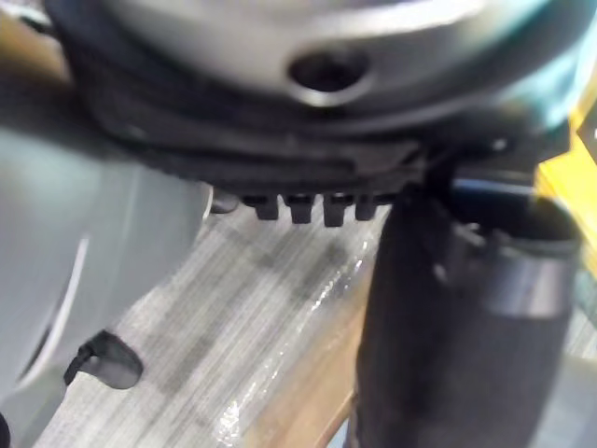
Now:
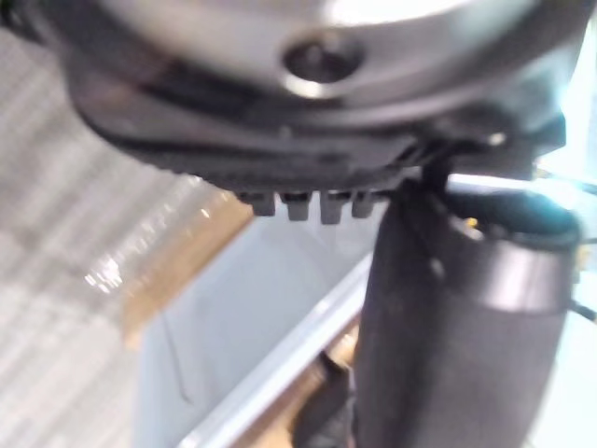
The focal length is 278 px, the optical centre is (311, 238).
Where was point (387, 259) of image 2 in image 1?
on the gripper
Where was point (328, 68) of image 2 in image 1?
moved
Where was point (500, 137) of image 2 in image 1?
moved
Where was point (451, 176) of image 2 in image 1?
moved
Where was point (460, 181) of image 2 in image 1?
moved
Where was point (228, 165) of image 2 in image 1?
on the gripper
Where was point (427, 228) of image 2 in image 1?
on the gripper
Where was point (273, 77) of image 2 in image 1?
moved
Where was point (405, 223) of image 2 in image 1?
on the gripper
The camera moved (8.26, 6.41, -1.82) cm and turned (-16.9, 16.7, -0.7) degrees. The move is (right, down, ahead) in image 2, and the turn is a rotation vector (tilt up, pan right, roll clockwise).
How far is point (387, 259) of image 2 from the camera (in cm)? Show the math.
In image 1: it moves with the camera, so can't triangulate
Depth by eye ~ 6.2 cm
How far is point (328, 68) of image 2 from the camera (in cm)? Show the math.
In image 1: it moved, so can't triangulate
Depth by eye ~ 3.9 cm
